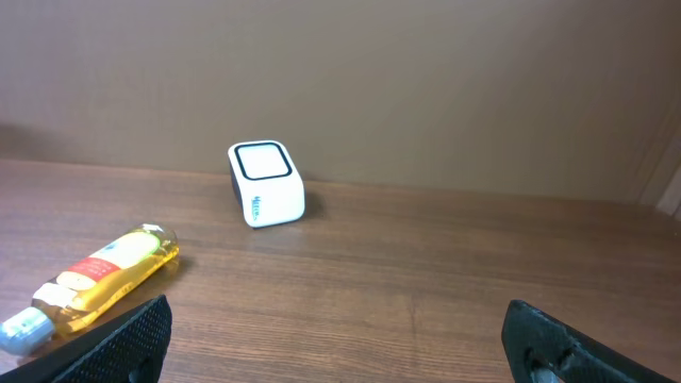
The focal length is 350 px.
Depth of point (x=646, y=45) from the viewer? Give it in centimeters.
49.1cm.
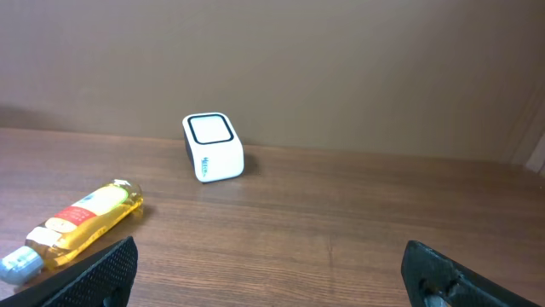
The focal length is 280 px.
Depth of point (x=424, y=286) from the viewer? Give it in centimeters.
8.2cm.
